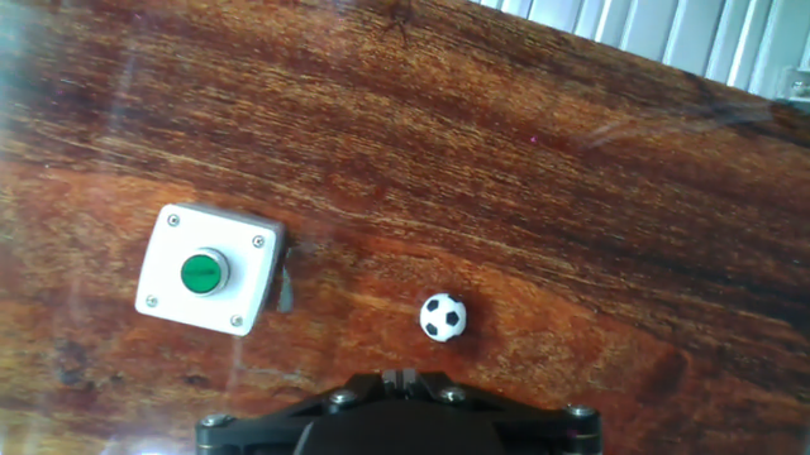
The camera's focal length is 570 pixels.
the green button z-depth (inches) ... 13.5
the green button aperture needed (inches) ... 0.9
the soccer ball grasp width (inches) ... 1.4
